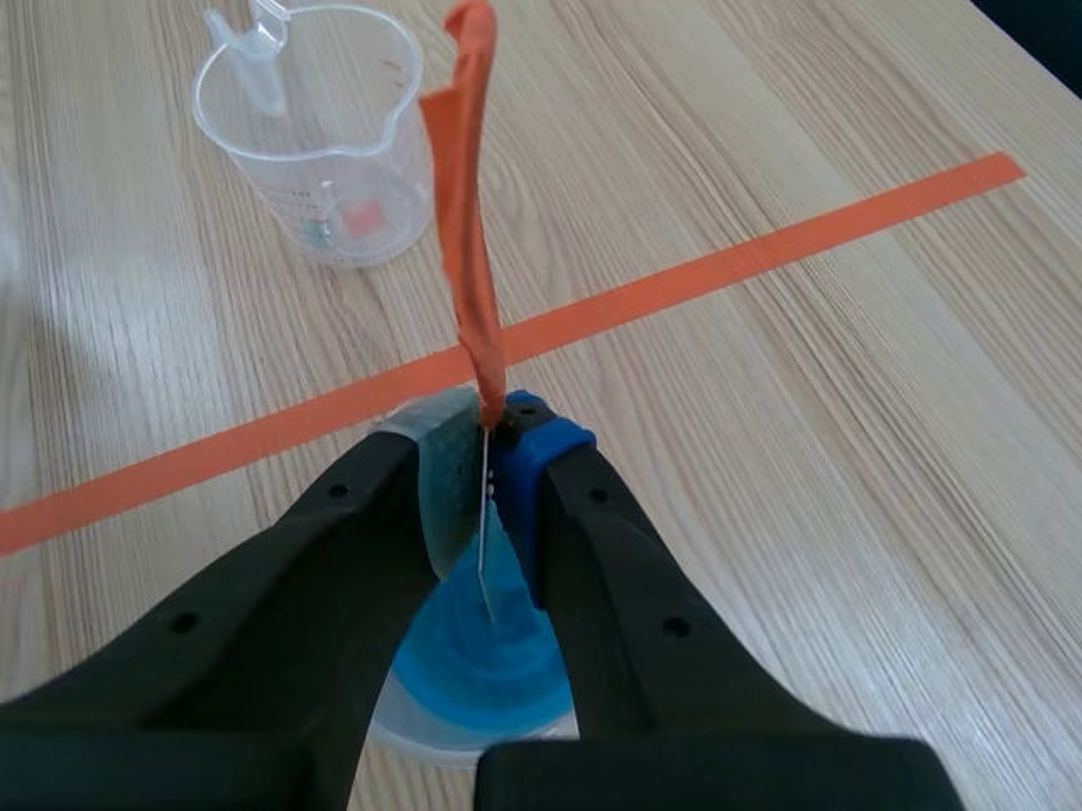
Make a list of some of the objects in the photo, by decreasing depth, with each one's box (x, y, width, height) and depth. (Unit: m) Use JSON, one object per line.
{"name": "clear plastic measuring cup", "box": [193, 0, 240, 267], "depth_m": 0.319}
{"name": "orange tape strip", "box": [0, 154, 1025, 400], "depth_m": 0.286}

